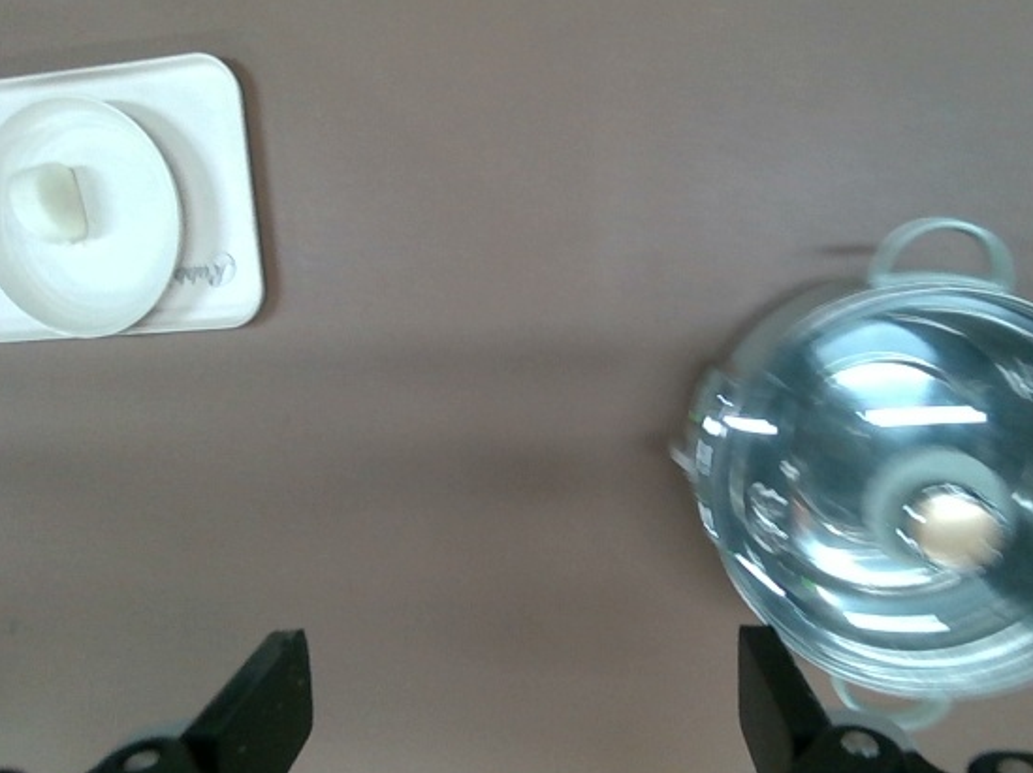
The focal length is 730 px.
(1) From the middle of the image, which direction, right or left, should a sideways sweep go so that it meets the bun on its way to the border?
Solution: left
(2) Would someone who claims the bun lies right of the image centre be mistaken?
Solution: yes
